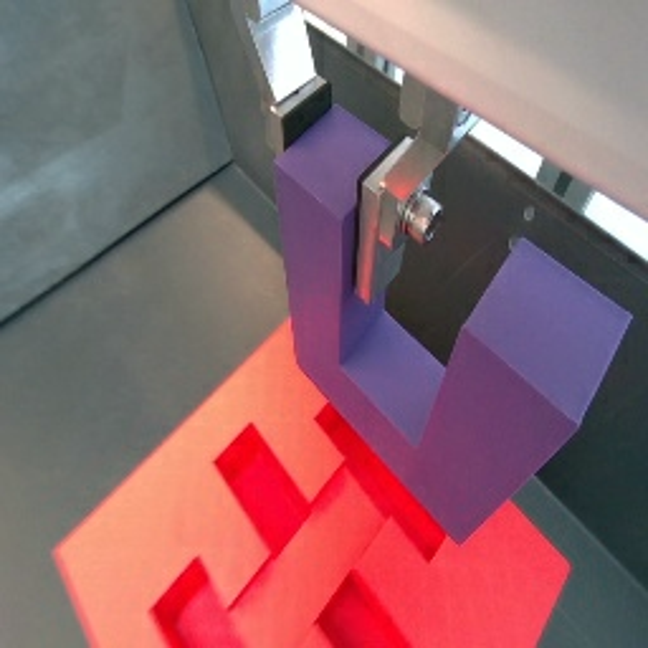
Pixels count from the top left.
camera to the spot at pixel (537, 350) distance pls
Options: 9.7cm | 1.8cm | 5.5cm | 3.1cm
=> 9.7cm
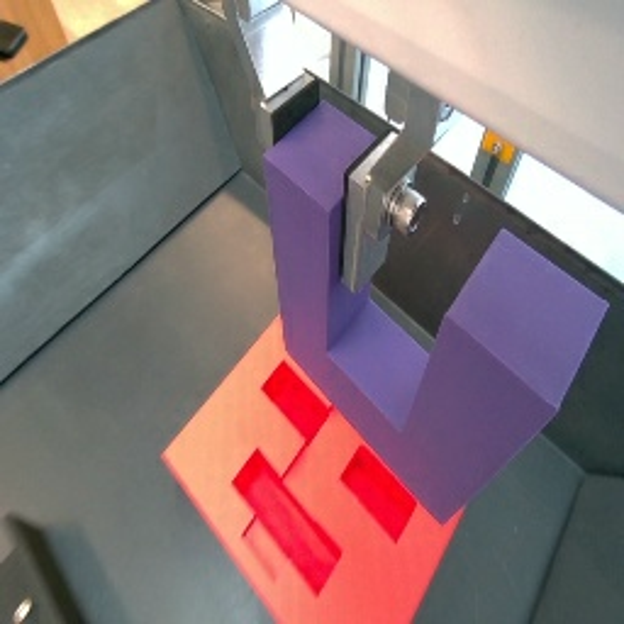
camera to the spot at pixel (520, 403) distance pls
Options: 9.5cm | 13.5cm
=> 9.5cm
